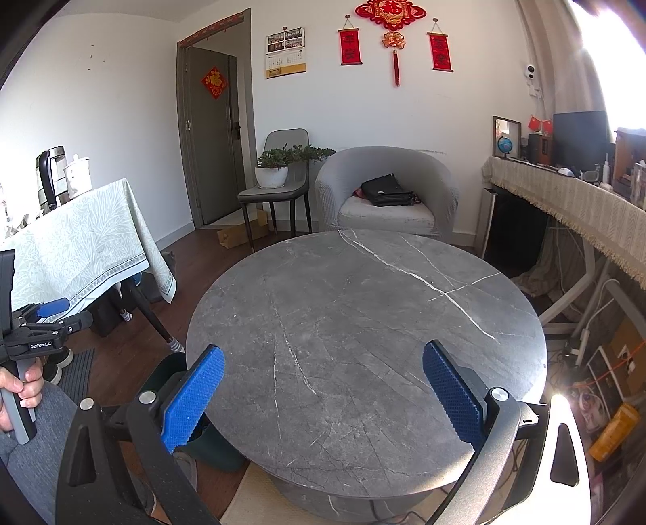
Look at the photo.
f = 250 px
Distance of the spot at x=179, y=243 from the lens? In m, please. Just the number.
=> 2.047
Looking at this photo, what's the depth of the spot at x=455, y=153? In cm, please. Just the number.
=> 138.5
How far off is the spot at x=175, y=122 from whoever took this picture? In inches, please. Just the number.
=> 69.5
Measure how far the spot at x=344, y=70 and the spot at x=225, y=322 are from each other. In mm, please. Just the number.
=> 1802
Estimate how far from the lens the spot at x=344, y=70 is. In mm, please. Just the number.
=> 1298
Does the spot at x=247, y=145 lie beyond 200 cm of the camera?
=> Yes.
